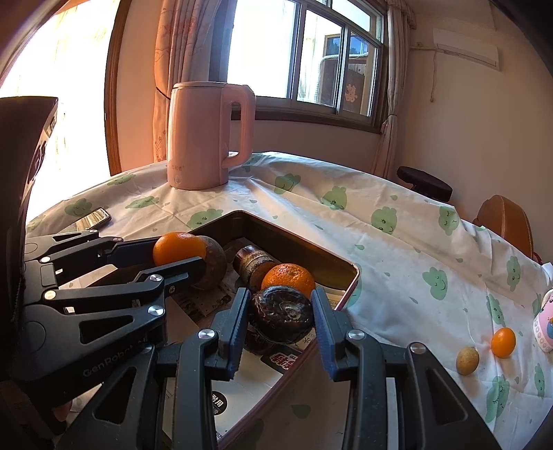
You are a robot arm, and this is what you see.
Q: What's the distance from my viewpoint to the spot at pixel (353, 339)? Use centimeters. Reply in plain English.
A: I'd estimate 7.3cm.
Q: What's the distance from my viewpoint to the spot at pixel (110, 207)? Use centimeters. Reply in plain English.
A: I'd estimate 31.0cm.
Q: What's the distance from my viewpoint to the spot at pixel (447, 190)? Use centimeters. Reply in plain English.
A: I'd estimate 140.6cm.
Q: What's the distance from my viewpoint to the spot at pixel (371, 164)? Use centimeters. Reply in plain English.
A: I'd estimate 203.5cm.
Q: What's the distance from my viewpoint to the spot at pixel (261, 226)? Use centimeters. Reply in plain English.
A: I'd estimate 22.7cm.
